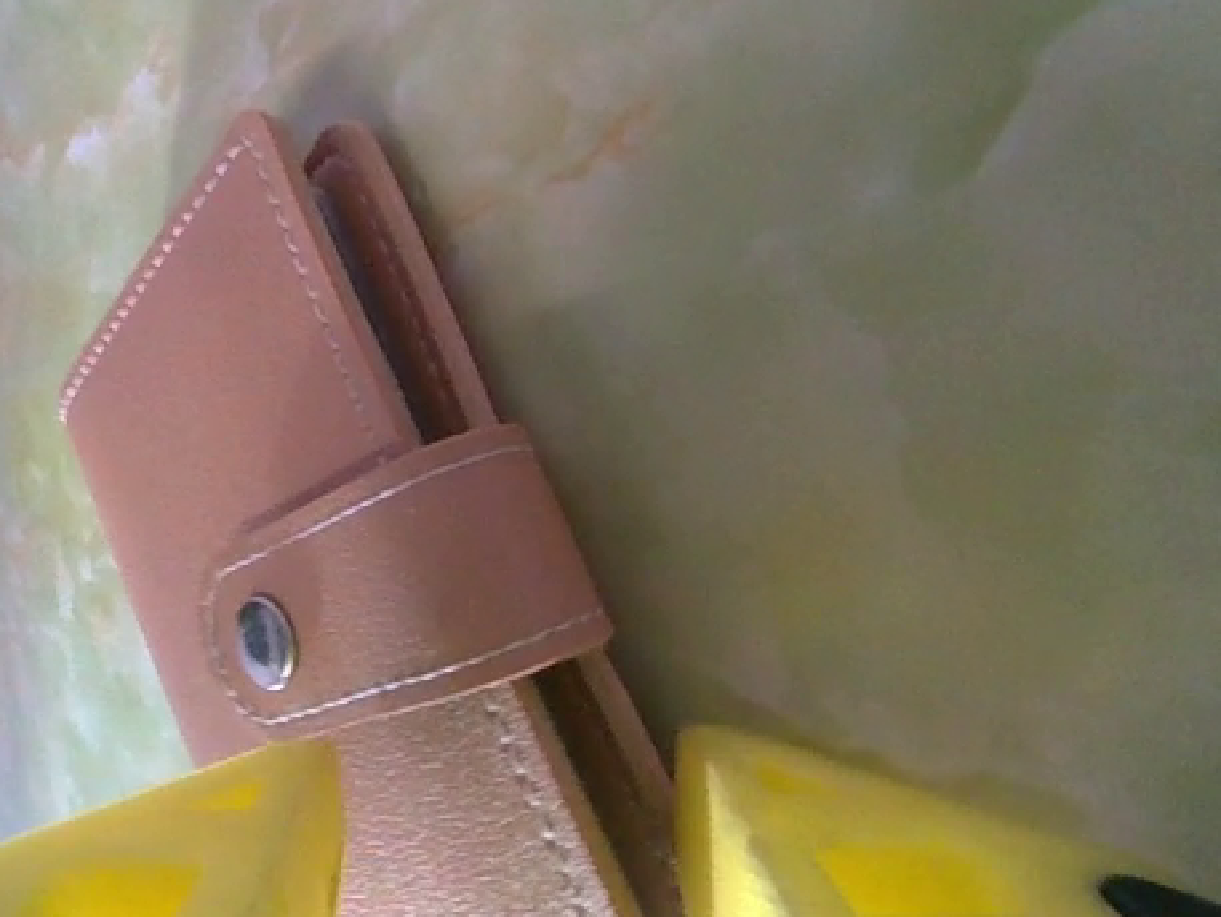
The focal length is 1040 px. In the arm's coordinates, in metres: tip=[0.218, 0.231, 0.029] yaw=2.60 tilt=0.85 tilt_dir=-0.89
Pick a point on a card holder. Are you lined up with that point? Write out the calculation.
Card holder: at (347, 510)
Going straight down, the gripper lands at: (521, 773)
Error right in the image ≈ -0.015 m
Error up in the image ≈ 0.023 m
Image right, in the arm's axes = (cos(yaw), sin(yaw)) = (cos(2.60), sin(2.60)) = (-0.857, 0.516)
Image up, in the arm's axes = (-sin(yaw), cos(yaw)) = (-0.516, -0.857)
Move = error right × image right + error up × image up = -0.015 × (-0.857, 0.516) + 0.023 × (-0.516, -0.857) = (0.001, -0.027) m
Goal = tip + move = (0.218, 0.231) + (0.001, -0.027) = (0.219, 0.204) m
Distance to move = √(0.001² + (-0.027)²) = 0.027 m
Lined up (within 0.02 m)? 0.027 ≥ 0.02, so no
